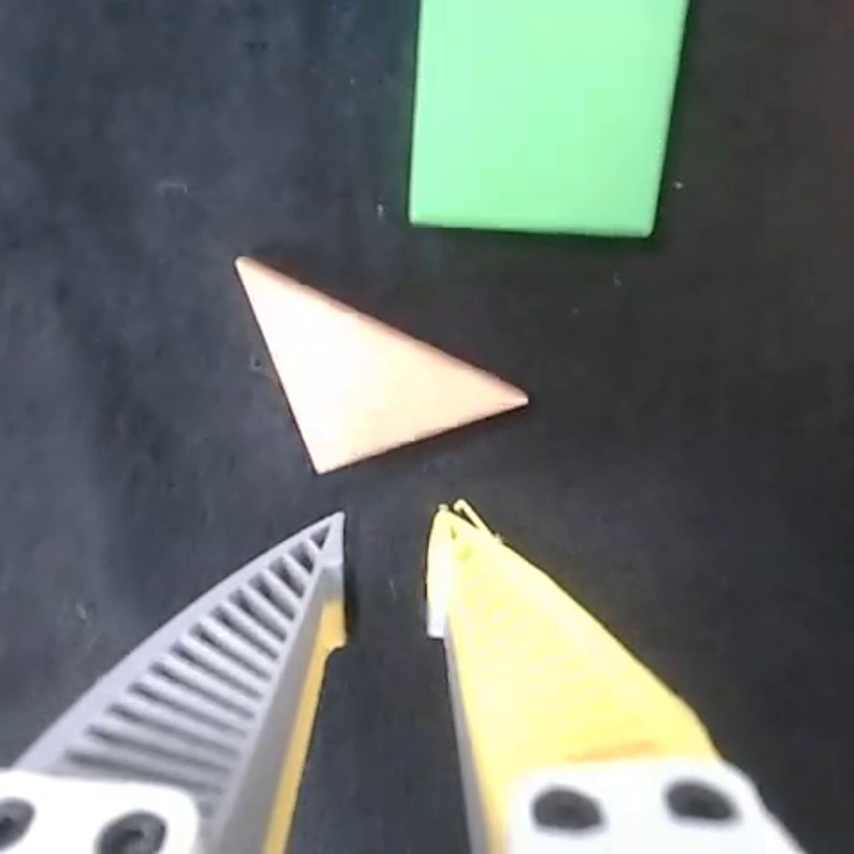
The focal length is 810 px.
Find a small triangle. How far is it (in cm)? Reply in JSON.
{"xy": [370, 378], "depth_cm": 12.9}
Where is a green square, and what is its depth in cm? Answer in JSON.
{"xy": [543, 111], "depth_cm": 11.5}
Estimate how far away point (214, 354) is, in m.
0.134
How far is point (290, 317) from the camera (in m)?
0.127
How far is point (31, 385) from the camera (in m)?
0.136
